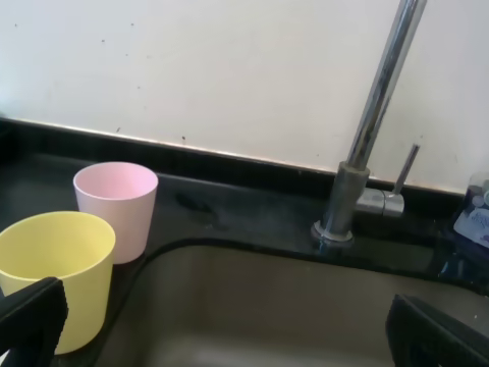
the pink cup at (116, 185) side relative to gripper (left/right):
left
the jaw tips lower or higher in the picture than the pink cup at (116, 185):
lower
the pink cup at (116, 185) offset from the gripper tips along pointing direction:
23.2 centimetres
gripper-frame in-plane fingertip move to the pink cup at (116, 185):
left by 11.8 centimetres; down by 8.5 centimetres
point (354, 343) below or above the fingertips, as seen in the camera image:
below
